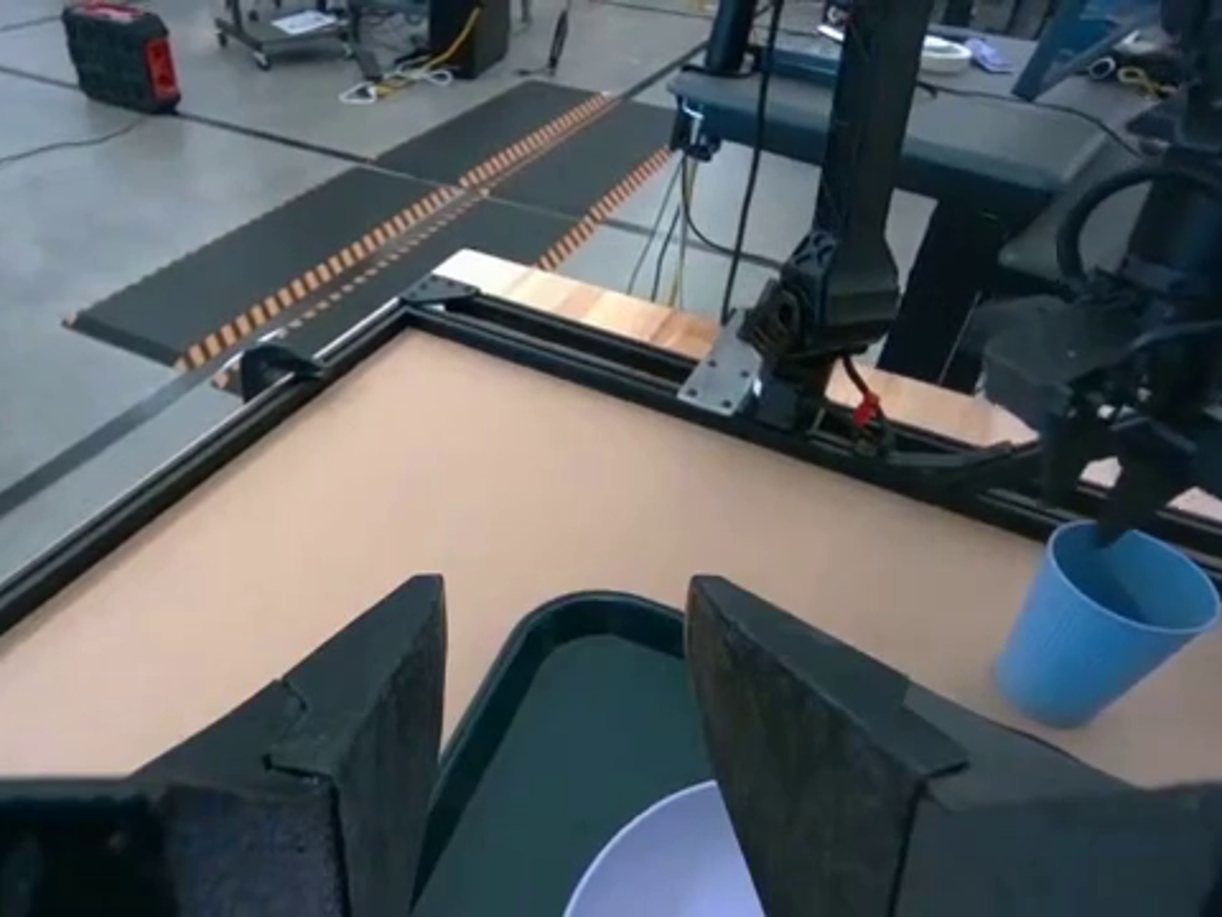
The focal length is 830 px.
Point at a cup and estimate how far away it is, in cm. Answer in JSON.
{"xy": [1106, 625], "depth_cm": 49.0}
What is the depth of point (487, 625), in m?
0.587
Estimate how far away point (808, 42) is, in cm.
114.7
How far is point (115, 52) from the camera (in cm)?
401.3
